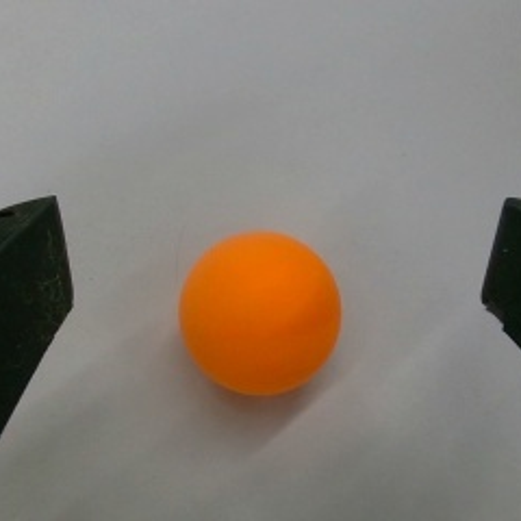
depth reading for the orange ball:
10.2 cm
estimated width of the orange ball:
3.7 cm
